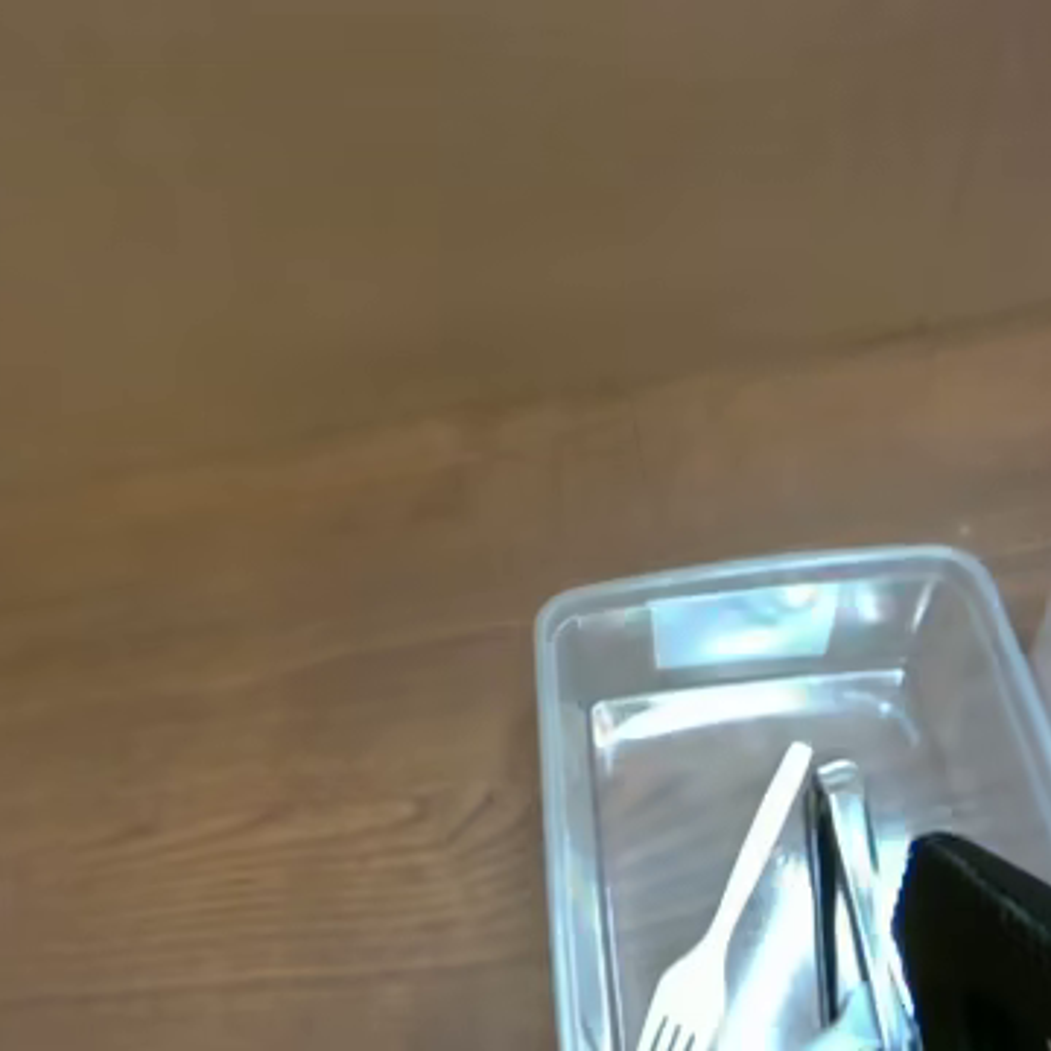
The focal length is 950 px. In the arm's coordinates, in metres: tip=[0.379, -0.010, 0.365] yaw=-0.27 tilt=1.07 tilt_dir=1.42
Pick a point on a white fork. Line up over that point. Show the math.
White fork: pixel (687, 1008)
Going straight down, the gripper lands: below the image
Offset right in the image ~ 0.028 m
Offset up in the image ~ 0.032 m
Image right, in the arm's axes = (cos(yaw), sin(yaw)) = (cos(-0.27), sin(-0.27)) = (0.964, -0.267)
Image up, in the arm's axes = (-sin(yaw), cos(yaw)) = (0.267, 0.964)
Move = offset right * image right + offset up * image up = 0.028 * (0.964, -0.267) + 0.032 * (0.267, 0.964) = (0.036, 0.023) m
Goal = tip + move = (0.379, -0.010) + (0.036, 0.023) = (0.415, 0.013) m
Distance to move = sqrt(0.036**2 + 0.023**2) = 0.043 m
Already lined up (within 0.02 m)? 0.043 >= 0.02, so no
